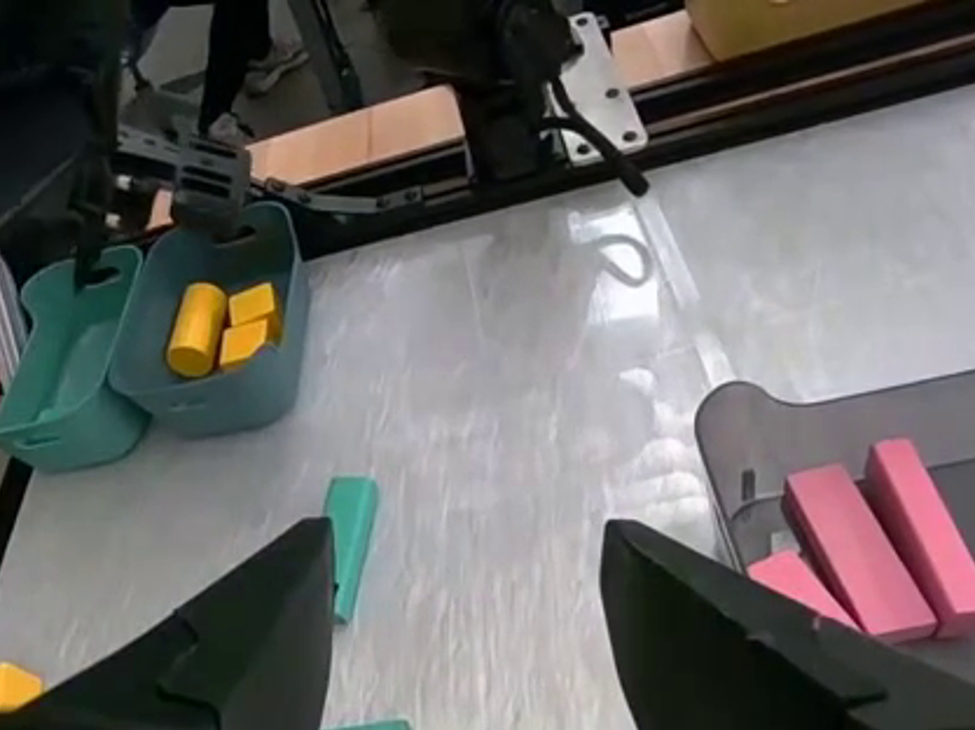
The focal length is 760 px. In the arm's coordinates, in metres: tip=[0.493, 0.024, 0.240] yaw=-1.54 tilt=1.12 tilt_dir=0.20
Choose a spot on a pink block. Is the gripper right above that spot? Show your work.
Pink block: pixel (913, 513)
Where the gripper would land: below the image
Error right in the image ≈ 0.134 m
Error up in the image ≈ 0.111 m
Image right, in the arm's axes = (cos(yaw), sin(yaw)) = (cos(-1.54), sin(-1.54)) = (0.031, -1.000)
Image up, in the arm's axes = (-sin(yaw), cos(yaw)) = (1.000, 0.031)
Move = error right × image right + error up × image up = 0.134 × (0.031, -1.000) + 0.111 × (1.000, 0.031) = (0.115, -0.131) m
Goal = tip + move = (0.493, 0.024) + (0.115, -0.131) = (0.608, -0.107) m
Distance to move = √(0.115² + (-0.131)²) = 0.174 m
Lined up (within 0.02 m)? 0.174 ≥ 0.02, so no
